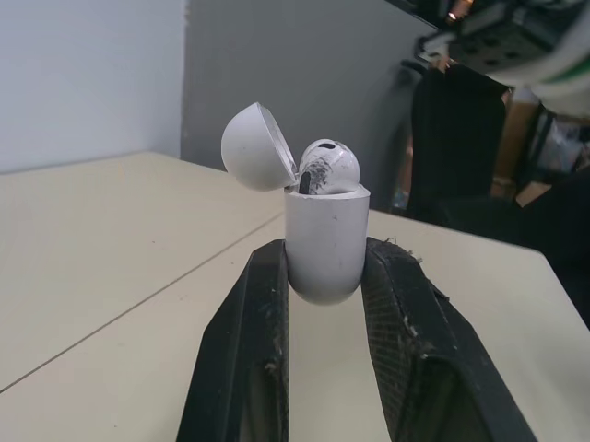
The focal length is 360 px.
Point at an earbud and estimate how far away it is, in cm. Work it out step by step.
Location: (328, 166)
Endpoints: (300, 167), (359, 167)
Size in pixels = 359 - 300 = 59 px
Actual size ≈ 1.4 cm
Depth = focal length × actual size / size in pixels = 360 × 1.4 / 59 = 8.5 cm
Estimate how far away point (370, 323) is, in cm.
8.2
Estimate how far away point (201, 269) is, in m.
0.369
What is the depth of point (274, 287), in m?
0.072
